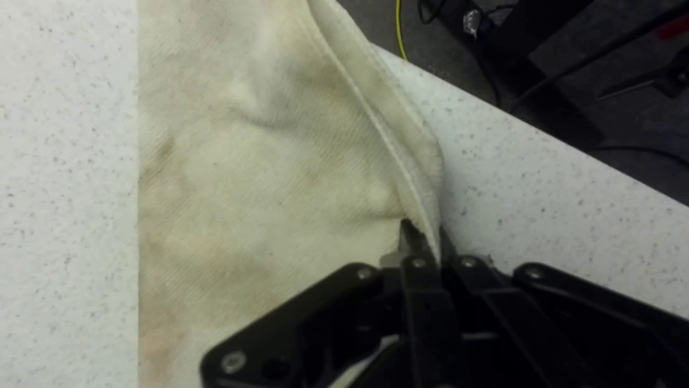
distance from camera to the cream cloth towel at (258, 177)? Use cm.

19.1

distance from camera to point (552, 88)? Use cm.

94.7

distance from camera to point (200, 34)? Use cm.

19.3

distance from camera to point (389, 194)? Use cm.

17.5

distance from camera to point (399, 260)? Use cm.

13.9

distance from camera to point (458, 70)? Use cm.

102.9

